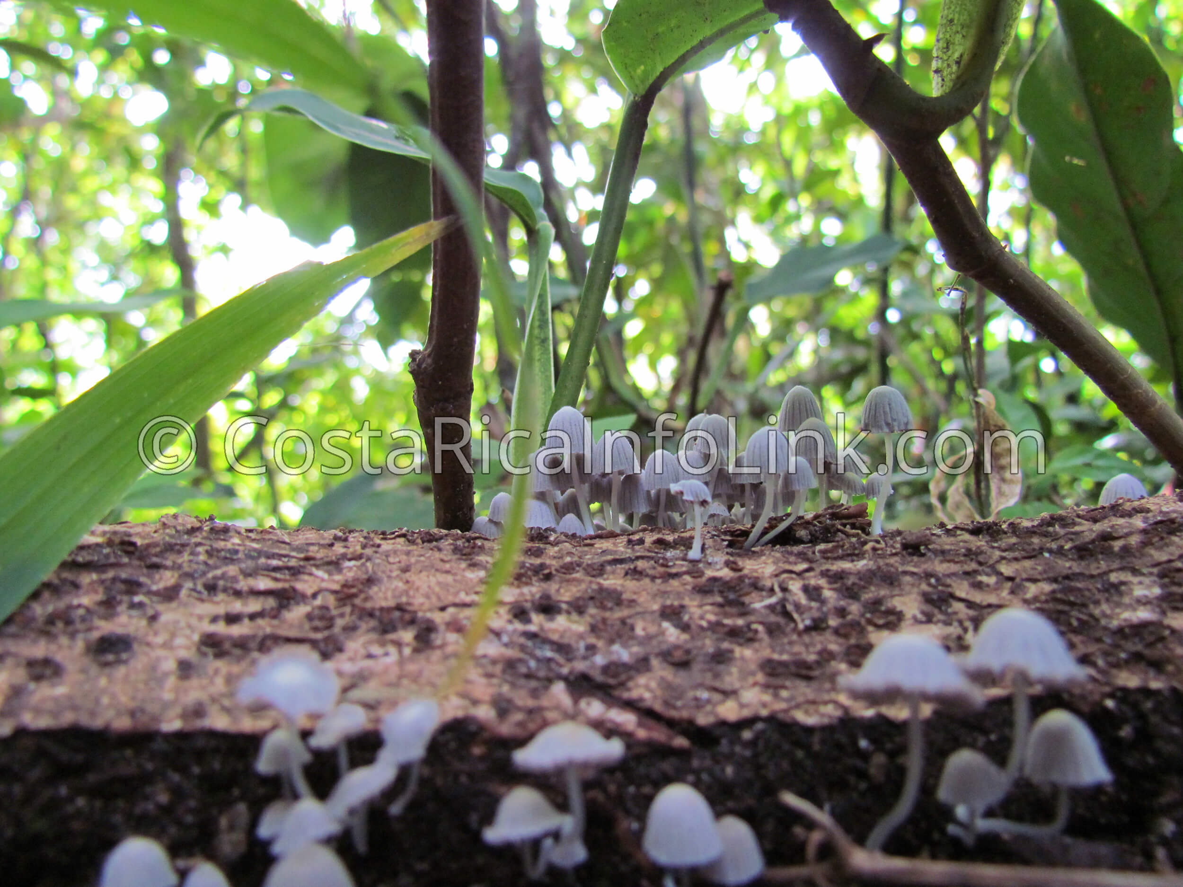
Query: Is the tiny mushroom on log at 910,686's width under 43 millimeters?
Result: Yes.
Query: what is distance of the cluster of white mushroom at 703,474 to the camera
Report lengths in millimeters. Number only.
Result: 193
Query: Based on this photo, what's the distance between the mushroom stem at 909,779 and the tiny mushroom on log at 910,686 in millimeters? Number only.
Result: 16
Query: Distance of the tiny mushroom on log at 910,686 from the lens in millimeters? Number only.
Result: 118
